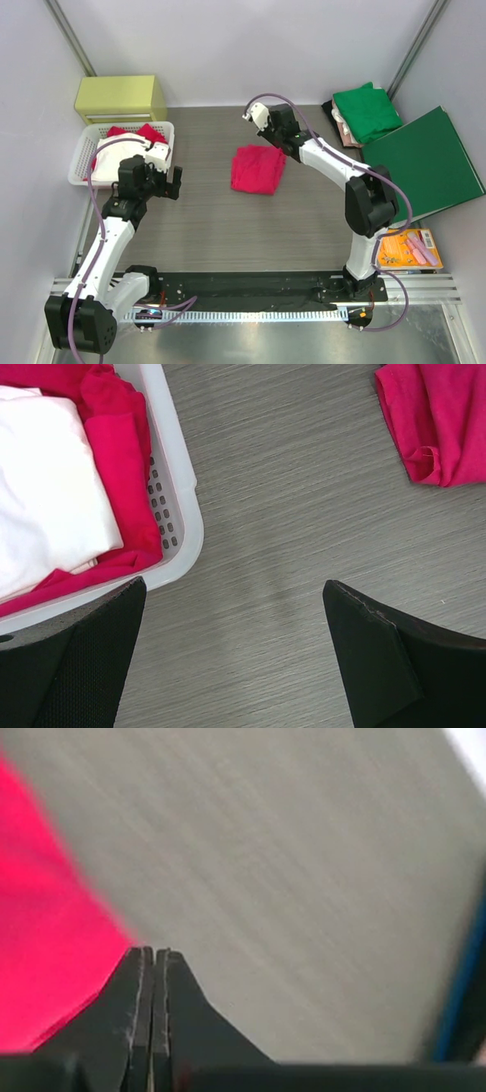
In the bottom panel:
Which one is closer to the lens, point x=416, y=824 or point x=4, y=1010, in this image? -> point x=4, y=1010
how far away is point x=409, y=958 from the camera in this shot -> 42 centimetres
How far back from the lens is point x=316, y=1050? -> 38 centimetres
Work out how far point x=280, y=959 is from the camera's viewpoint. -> 36 centimetres
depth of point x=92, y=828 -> 29 centimetres
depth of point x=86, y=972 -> 25 centimetres
